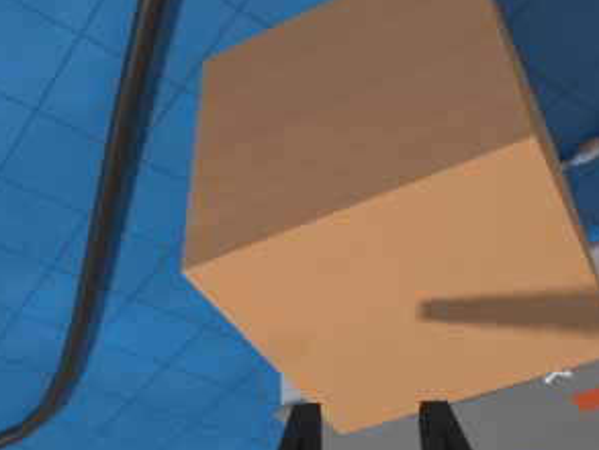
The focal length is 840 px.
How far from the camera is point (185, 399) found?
26.0cm

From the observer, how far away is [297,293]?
0.442 ft

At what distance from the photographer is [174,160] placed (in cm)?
18.9

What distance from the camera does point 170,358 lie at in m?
0.24

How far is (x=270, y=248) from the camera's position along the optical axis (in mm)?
127

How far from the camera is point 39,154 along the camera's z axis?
18.7 centimetres
